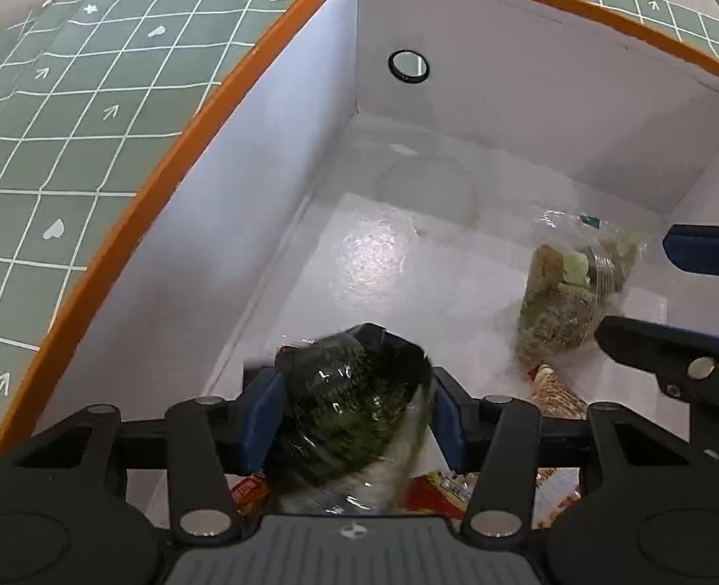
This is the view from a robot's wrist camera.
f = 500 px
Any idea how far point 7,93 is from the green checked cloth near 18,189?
12.6 cm.
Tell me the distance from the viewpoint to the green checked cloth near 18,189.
26.5 cm.
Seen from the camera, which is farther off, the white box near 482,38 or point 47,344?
The white box near 482,38.
